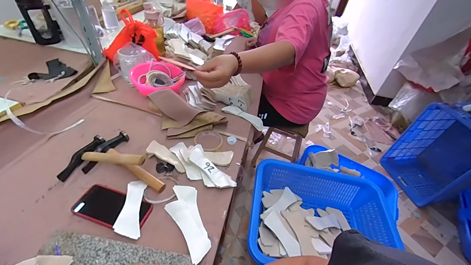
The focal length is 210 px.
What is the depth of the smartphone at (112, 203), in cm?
50.1
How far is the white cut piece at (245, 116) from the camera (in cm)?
81.4
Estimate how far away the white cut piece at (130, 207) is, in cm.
50.2
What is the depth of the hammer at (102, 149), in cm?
53.7
